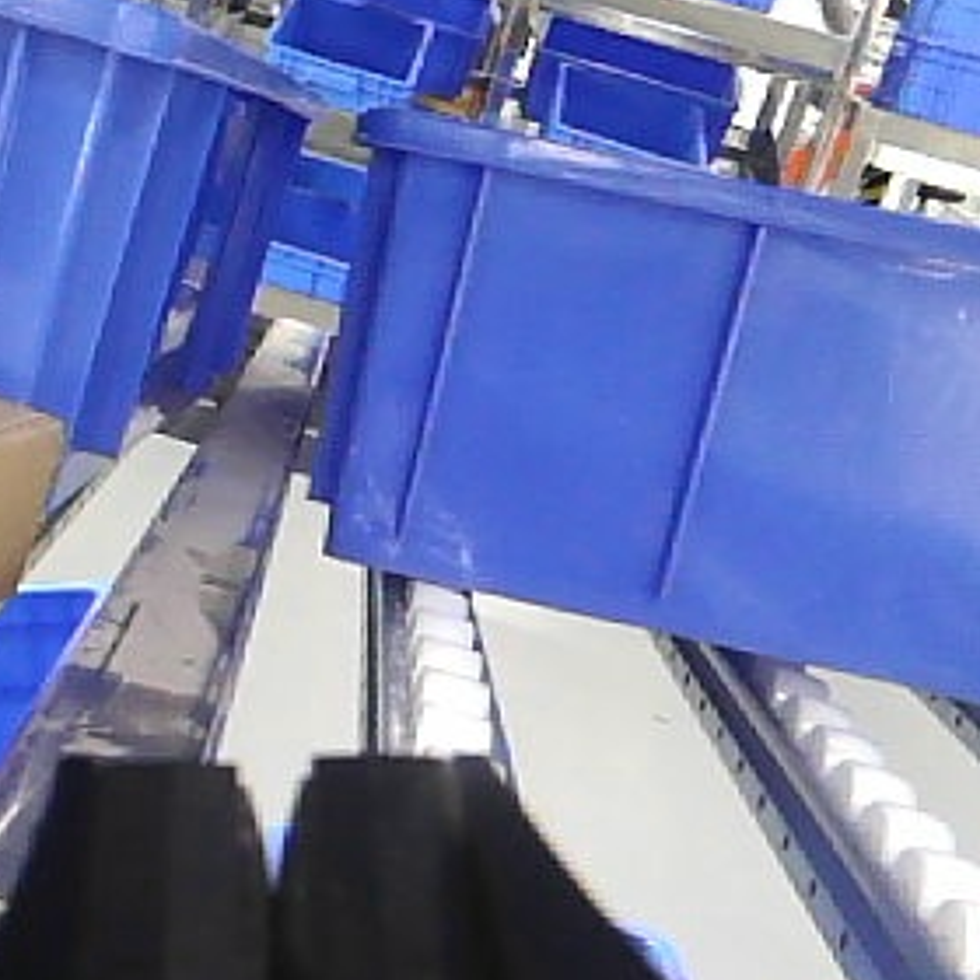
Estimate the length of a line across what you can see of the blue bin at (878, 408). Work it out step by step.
Actual size ≈ 16.9 cm
Endpoints: (821, 658), (921, 222)
Size in pixels = √((921 - 821)² + (658 - 222)²) = 447 px
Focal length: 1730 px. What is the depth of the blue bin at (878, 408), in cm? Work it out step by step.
Distance = focal length · actual size / size in pixels = 1730 · 16.9 / 447 = 65.4 cm
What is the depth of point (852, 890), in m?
0.519
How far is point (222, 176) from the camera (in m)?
0.676
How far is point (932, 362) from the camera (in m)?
0.631
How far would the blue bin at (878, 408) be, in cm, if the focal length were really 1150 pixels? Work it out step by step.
Distance = focal length · actual size / size in pixels = 1150 · 16.9 / 447 = 43.5 cm
